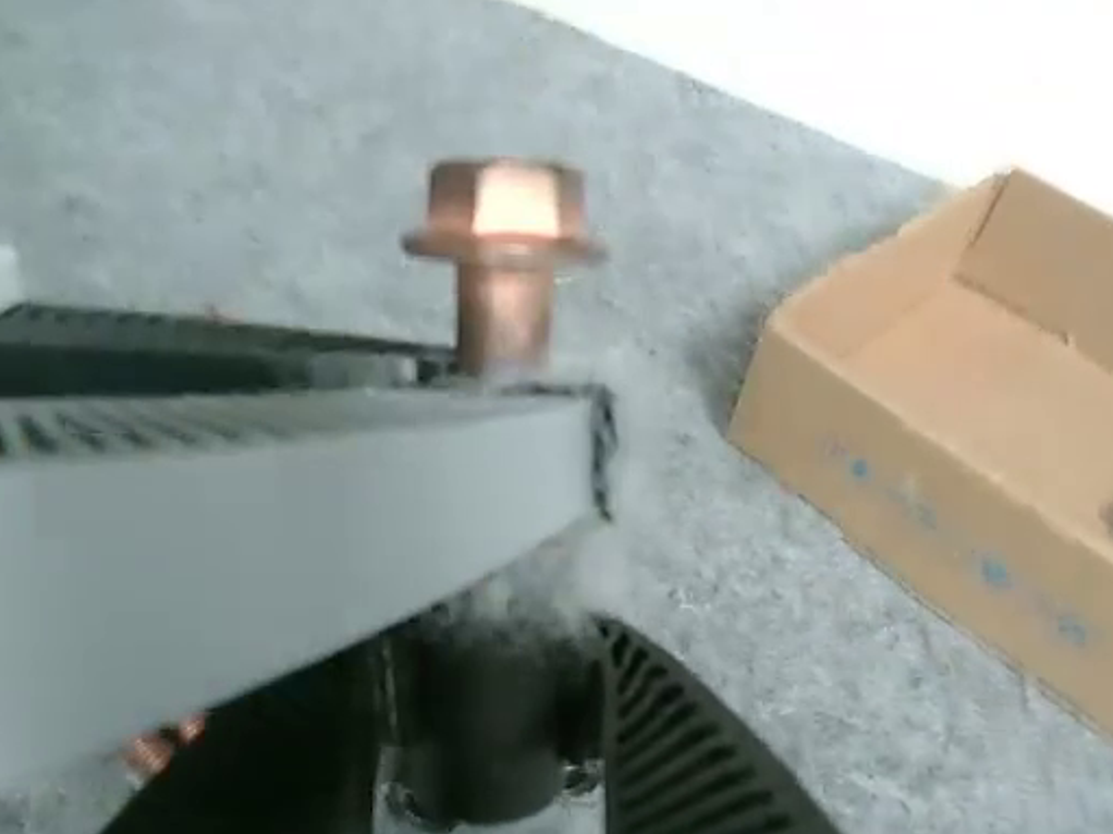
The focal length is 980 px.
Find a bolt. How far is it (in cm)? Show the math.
Position in the image: (506, 216)
Edge pixels: (497, 159), (508, 372)
Size in pixels = sqrt((508 - 497)^2 + (372 - 159)^2) = 213 px
Physical size: about 2.3 cm
Distance = focal length * physical size / size in pixels = 980 * 2.3 / 213 = 10.6 cm
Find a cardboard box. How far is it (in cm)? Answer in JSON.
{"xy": [994, 377], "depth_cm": 35.5}
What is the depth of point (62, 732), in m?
0.06
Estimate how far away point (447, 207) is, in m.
0.10
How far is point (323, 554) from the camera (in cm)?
7.9
